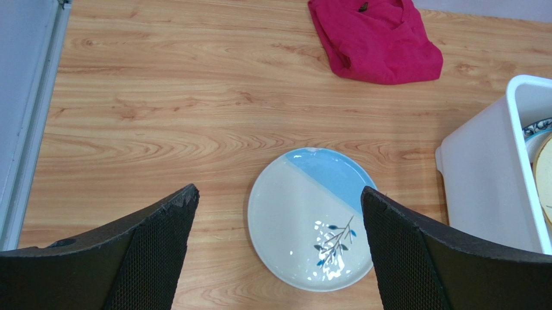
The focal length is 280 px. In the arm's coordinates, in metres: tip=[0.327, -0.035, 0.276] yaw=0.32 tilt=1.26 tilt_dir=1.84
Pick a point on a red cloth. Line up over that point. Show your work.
Red cloth: pixel (382, 52)
Going straight down, the gripper lands at: (248, 239)
Offset right in the image ≈ 0.218 m
Offset up in the image ≈ 0.325 m
Image right, in the arm's axes = (cos(yaw), sin(yaw)) = (cos(0.32), sin(0.32)) = (0.949, 0.315)
Image up, in the arm's axes = (-sin(yaw), cos(yaw)) = (-0.315, 0.949)
Move = offset right × image right + offset up × image up = 0.218 × (0.949, 0.315) + 0.325 × (-0.315, 0.949) = (0.105, 0.377) m
Target = tip + move = (0.327, -0.035) + (0.105, 0.377) = (0.432, 0.342) m
Length of the move = √(0.105² + 0.377²) = 0.391 m
Lined up before moving (within 0.02 m)? 0.391 ≥ 0.02, so no
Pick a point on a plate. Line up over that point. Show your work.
Plate: pixel (307, 231)
Going straight down, the gripper lands at: (248, 239)
Offset right in the image ≈ 0.084 m
Offset up in the image ≈ 0.012 m
Image right, in the arm's axes = (cos(yaw), sin(yaw)) = (cos(0.32), sin(0.32)) = (0.949, 0.315)
Image up, in the arm's axes = (-sin(yaw), cos(yaw)) = (-0.315, 0.949)
Move = offset right × image right + offset up × image up = 0.084 × (0.949, 0.315) + 0.012 × (-0.315, 0.949) = (0.076, 0.038) m
Target = tip + move = (0.327, -0.035) + (0.076, 0.038) = (0.403, 0.003) m
Length of the move = √(0.076² + 0.038²) = 0.085 m
Lined up before moving (within 0.02 m)? 0.085 ≥ 0.02, so no
